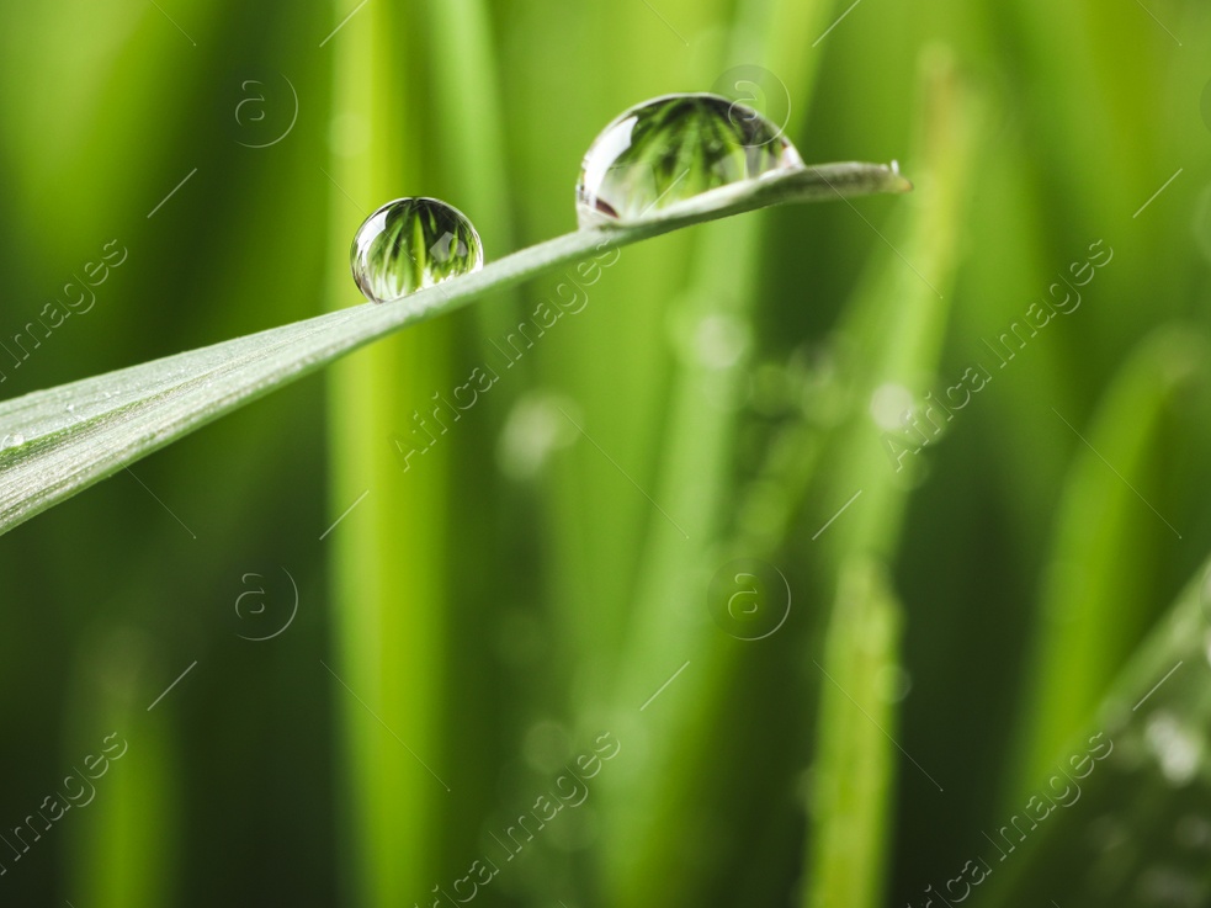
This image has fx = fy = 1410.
Seen from the camera, the tiny water bead near (675, 155) lies at a depth of 3 cm.
As the crow flies, the tiny water bead near (675, 155) to the spot at (489, 403) is 1 cm.
The distance separating the spot at (6, 306) and the green grass blade near (1113, 543) is roughly 3 cm.
